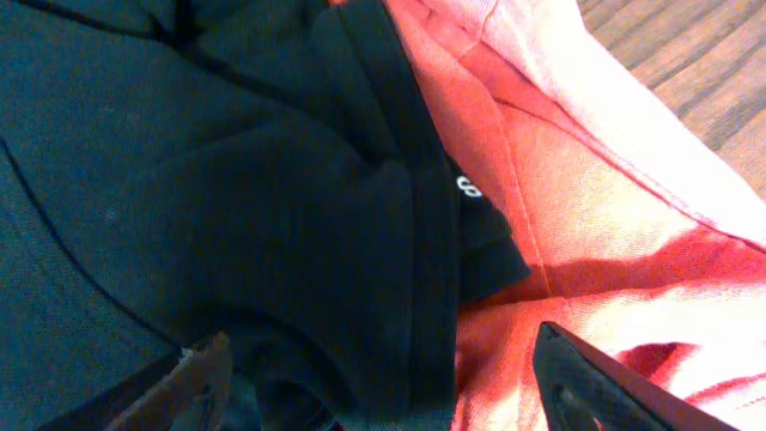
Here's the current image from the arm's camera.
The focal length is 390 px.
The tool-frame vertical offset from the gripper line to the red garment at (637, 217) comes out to 17 mm up.
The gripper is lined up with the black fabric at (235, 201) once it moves 38 mm to the left and 32 mm up.
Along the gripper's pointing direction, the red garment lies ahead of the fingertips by 44 mm.
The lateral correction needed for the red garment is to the right.
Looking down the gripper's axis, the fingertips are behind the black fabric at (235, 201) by 22 mm.
